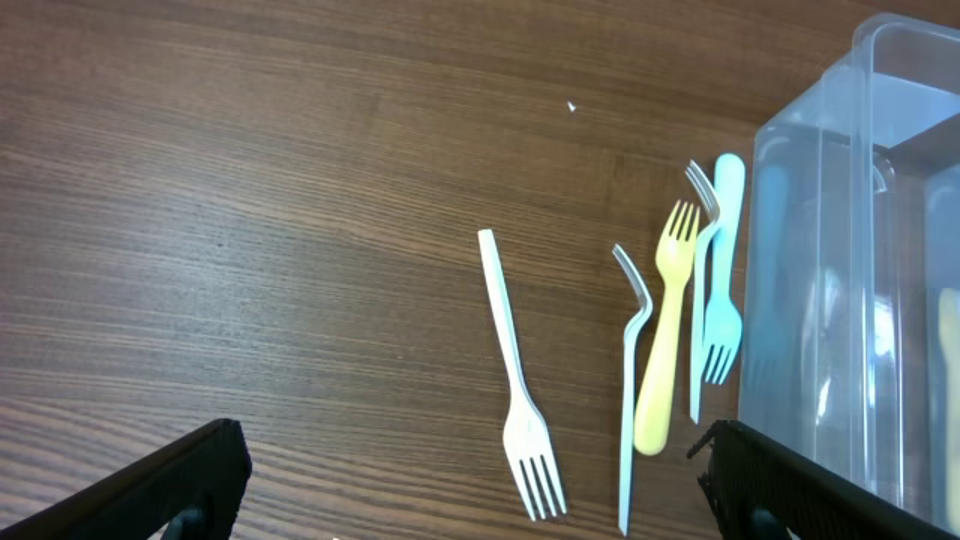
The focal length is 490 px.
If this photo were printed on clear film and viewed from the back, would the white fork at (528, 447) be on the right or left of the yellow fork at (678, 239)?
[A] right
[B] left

[A]

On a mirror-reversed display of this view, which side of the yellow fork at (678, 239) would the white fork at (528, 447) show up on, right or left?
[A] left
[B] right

[B]

